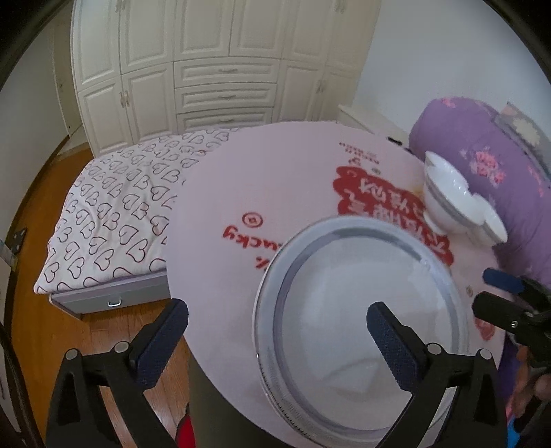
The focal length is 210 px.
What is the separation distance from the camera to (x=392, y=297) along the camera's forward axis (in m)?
0.199

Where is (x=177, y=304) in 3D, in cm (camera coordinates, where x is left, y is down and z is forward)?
(4.5, 3.6, 9.6)

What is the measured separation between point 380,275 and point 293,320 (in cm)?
11.1

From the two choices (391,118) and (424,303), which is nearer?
(424,303)

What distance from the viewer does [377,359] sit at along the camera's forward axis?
158 mm

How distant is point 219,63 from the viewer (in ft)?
3.442

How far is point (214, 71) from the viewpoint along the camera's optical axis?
1.083m

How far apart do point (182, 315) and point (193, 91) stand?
151.4 centimetres

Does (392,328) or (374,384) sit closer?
(392,328)

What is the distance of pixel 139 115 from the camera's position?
1.163m

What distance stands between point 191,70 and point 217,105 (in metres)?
0.326

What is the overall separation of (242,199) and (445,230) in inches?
14.05

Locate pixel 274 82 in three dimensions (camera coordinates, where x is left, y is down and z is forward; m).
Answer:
(-0.038, -1.028, 1.227)

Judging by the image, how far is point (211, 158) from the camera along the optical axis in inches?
12.15

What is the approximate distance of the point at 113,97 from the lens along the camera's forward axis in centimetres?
97.4

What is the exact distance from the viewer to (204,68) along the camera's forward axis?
1052 millimetres

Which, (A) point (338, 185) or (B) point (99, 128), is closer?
(A) point (338, 185)

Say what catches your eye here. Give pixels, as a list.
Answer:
- round pink table (241,193)
- wooden floor (31,310)
- grey ring (358,310)
- purple flowered quilt roll (482,165)
- heart-print cover (114,214)
